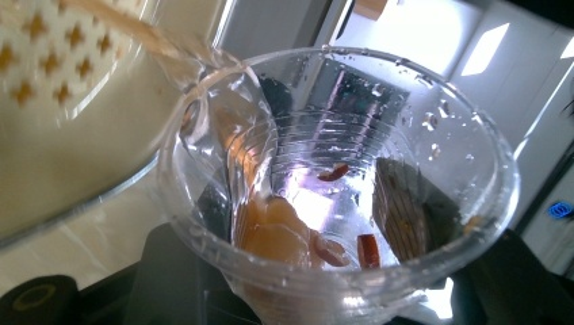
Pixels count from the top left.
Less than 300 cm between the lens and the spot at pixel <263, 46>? Yep
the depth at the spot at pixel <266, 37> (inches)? Approximately 60.1 in.
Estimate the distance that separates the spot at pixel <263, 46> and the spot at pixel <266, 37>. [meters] The distance is about 0.049 m.
